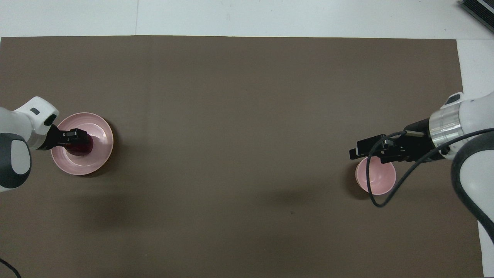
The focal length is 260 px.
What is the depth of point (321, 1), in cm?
96.7
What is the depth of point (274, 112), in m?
0.896
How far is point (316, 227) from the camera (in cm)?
84.8
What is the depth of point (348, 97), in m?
0.899
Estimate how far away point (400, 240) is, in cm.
84.7
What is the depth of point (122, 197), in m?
0.843
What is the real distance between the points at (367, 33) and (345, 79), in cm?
19.0
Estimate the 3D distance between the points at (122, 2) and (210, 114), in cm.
52.2
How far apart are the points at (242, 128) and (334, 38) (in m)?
0.457
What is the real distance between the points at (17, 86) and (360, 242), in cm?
125.1
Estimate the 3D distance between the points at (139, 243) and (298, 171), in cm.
55.2
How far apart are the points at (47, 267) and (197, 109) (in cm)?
67.1
